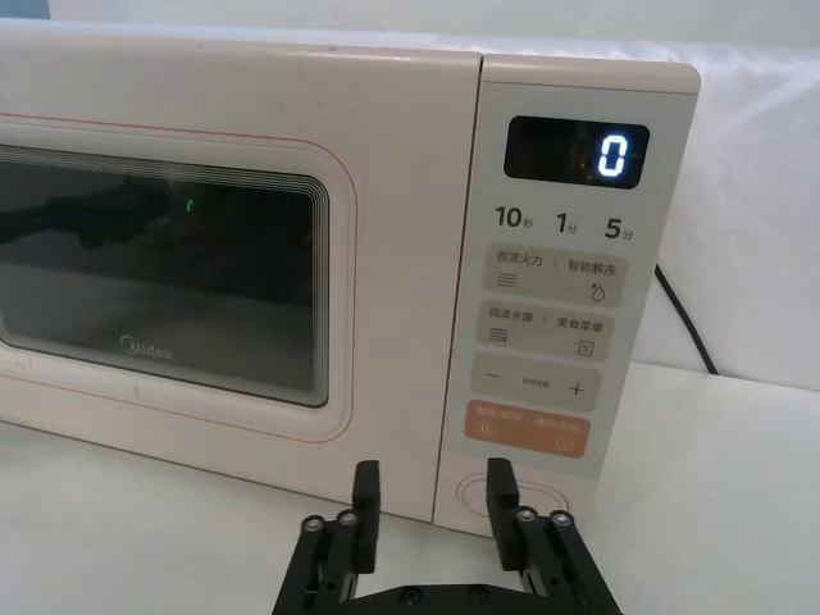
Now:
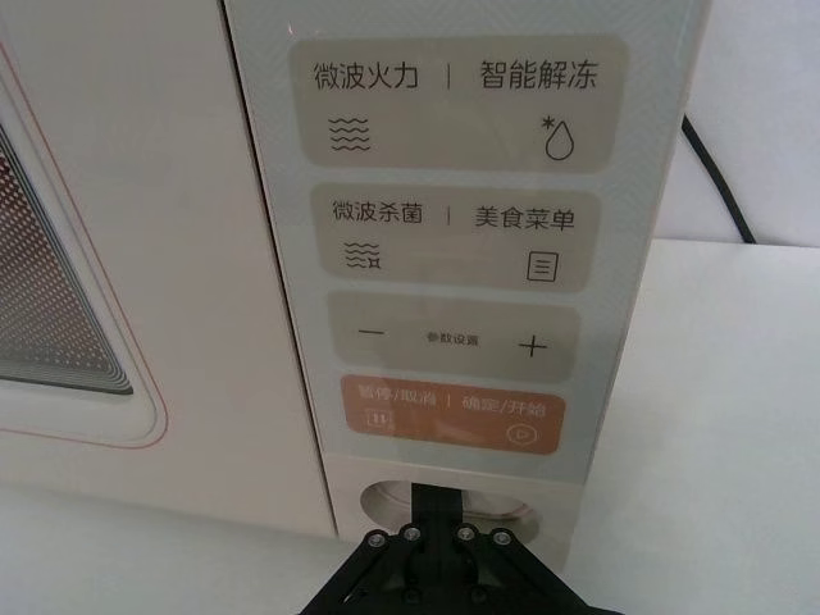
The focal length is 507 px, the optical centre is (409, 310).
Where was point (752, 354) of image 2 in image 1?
[709, 447]
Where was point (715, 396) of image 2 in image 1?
[681, 471]
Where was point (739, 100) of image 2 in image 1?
[700, 271]
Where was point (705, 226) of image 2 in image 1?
[680, 356]
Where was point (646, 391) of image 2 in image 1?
[632, 463]
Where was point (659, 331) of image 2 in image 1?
[643, 425]
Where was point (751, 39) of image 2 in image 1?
[705, 233]
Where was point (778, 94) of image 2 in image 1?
[726, 270]
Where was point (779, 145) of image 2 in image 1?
[729, 304]
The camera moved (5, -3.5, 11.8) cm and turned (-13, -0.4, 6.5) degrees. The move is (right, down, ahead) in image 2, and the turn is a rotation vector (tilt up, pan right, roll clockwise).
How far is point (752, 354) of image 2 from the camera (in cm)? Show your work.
In image 1: (709, 447)
Lens distortion: small
Without the rotation = (709, 447) rotated by (13, 0.4, -6.5) degrees = (713, 296)
Parallax in y = 296 - 354 = -58 px
Pixels from centre = 296 - 310 = -14 px
Depth = (focal length × move down - pixels from centre × move ahead) / parallax = (507 × (-3.5) - (-14) × 11.8) / (-58) = (-1774.5 - (-165.2)) / (-58) = -1609.3 / (-58) = 27.7 cm
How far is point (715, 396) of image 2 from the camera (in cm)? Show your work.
In image 1: (681, 471)
Lens distortion: small
Without the rotation = (681, 471) rotated by (13, 0.4, -6.5) degrees = (685, 321)
Parallax in y = 321 - 396 = -75 px
Pixels from centre = 321 - 310 = 11 px
Depth = (focal length × move down - pixels from centre × move ahead) / parallax = (507 × (-3.5) - 11 × 11.8) / (-75) = (-1774.5 - 129.8) / (-75) = -1904.3 / (-75) = 25.4 cm
